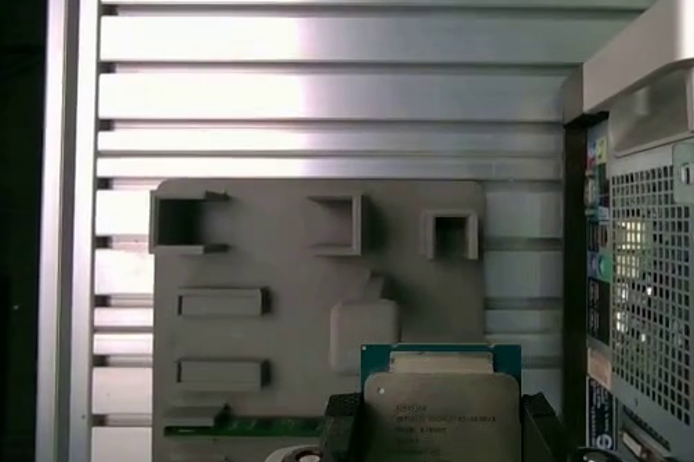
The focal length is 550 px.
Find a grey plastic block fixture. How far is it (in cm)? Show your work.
Pixel: (281, 274)
Edges: (155, 327), (483, 327)
Apparent size = 483 - 155 = 328 px
Real size ≈ 21.6 cm
Distance = focal length * real size / apparent size = 550 * 21.6 / 328 = 36.2 cm
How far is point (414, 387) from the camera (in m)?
0.149
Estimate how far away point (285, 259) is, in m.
0.363
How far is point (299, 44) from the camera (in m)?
0.375
